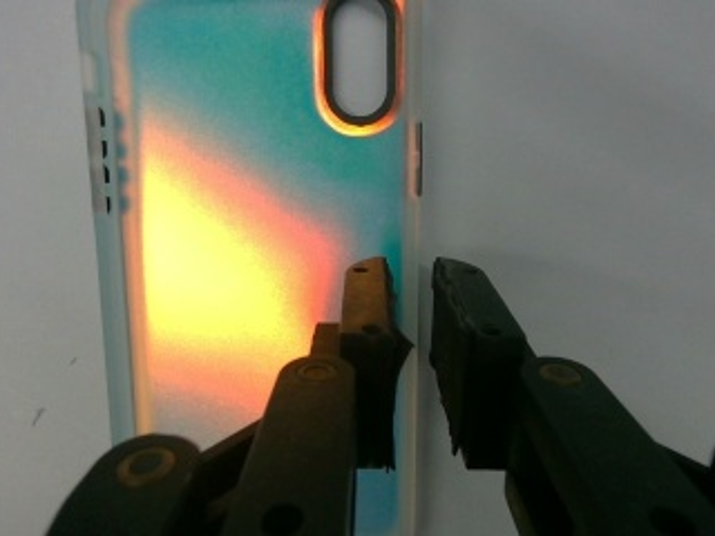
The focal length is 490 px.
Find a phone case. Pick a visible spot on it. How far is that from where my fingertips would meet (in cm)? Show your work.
Where the fingertips would meet: pixel (408, 295), depth ≈ 11.2 cm
Phone case: pixel (258, 184), depth ≈ 11.4 cm
Ahead = object depth - fingertip depth = 11.4 - 11.2 = 0.2 cm
Right of the fingertips ≈ -3.5 cm
Down from the fingertips ≈ -2.6 cm
Straight-line distance = √(ahead² + right² + down²) = √(0.2² + (-3.5)² + (-2.6)²) = 4.4 cm
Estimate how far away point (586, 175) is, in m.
0.109
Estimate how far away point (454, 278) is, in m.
0.084
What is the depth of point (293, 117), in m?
0.111
